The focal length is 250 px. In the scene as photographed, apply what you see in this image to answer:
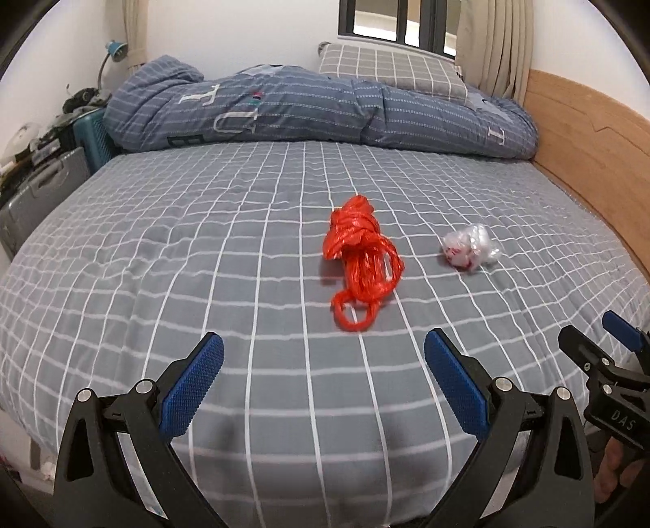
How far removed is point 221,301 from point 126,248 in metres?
0.207

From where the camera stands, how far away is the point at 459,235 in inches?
10.83

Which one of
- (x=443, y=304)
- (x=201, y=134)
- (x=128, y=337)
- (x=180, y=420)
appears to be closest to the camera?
(x=180, y=420)

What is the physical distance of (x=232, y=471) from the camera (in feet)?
0.408

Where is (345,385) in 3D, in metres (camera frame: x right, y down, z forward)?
(0.019, 0.095, 0.183)

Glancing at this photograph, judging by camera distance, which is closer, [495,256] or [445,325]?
[445,325]

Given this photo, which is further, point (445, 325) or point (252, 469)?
point (445, 325)

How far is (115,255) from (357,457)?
39.4 centimetres

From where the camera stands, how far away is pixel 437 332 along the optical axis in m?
0.101

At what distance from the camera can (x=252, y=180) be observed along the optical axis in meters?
0.479

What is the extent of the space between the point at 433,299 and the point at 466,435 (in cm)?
15.1

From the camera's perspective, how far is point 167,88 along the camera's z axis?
635 mm

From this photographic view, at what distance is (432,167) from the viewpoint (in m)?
0.638

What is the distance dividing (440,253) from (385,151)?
0.526 metres

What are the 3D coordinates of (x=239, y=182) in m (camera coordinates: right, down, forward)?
(-0.170, -0.173, 0.471)

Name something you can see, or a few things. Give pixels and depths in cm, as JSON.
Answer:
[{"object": "bed", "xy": [202, 284], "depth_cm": 24.9}, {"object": "crumpled red plastic bag", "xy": [360, 260], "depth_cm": 25.7}]

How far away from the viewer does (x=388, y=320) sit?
0.769 ft

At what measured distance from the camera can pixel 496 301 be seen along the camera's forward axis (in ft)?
0.833
